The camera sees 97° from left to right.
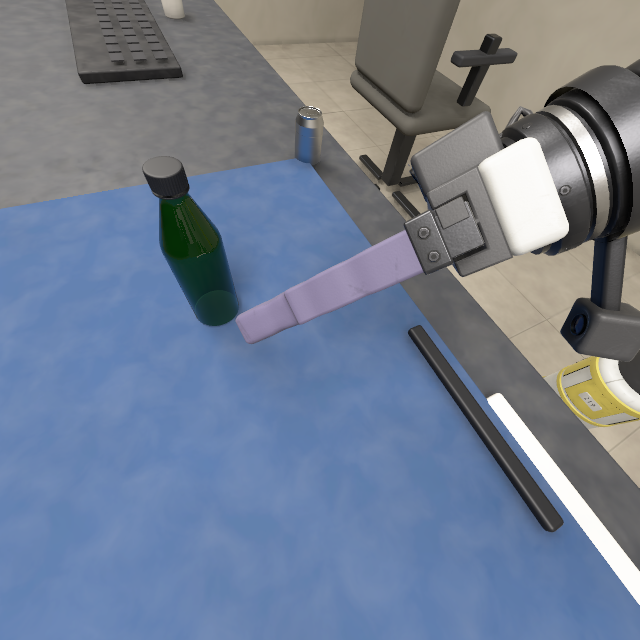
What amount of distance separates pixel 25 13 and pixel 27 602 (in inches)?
59.96

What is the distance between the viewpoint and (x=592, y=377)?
63.8 centimetres

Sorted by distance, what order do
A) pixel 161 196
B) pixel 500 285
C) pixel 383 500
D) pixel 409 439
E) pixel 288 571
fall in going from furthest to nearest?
pixel 500 285, pixel 409 439, pixel 383 500, pixel 288 571, pixel 161 196

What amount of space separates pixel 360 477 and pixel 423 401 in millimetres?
122

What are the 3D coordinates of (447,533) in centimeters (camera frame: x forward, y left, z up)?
(28.9, -13.1, -21.9)

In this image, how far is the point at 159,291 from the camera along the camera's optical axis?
40.1cm

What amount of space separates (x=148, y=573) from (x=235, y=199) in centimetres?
51.9

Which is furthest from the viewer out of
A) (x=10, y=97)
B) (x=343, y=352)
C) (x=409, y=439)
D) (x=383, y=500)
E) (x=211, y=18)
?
(x=211, y=18)

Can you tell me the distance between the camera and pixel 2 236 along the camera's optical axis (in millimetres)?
422

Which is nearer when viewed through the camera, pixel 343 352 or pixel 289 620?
pixel 289 620

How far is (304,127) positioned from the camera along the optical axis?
0.540 m

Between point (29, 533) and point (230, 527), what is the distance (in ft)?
0.586

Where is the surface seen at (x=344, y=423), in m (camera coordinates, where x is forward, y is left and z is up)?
(0.334, -0.029, -0.123)

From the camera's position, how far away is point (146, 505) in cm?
27.6

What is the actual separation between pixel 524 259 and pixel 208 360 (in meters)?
1.905

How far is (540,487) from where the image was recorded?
320mm

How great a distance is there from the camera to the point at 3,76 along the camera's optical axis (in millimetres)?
682

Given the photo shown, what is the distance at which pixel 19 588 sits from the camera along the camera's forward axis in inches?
9.39

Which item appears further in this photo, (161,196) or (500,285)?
(500,285)

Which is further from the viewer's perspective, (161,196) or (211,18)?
(211,18)

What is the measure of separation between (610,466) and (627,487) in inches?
0.97

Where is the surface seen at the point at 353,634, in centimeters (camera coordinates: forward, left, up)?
(24.5, -2.9, -27.3)

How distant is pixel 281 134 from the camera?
0.675m
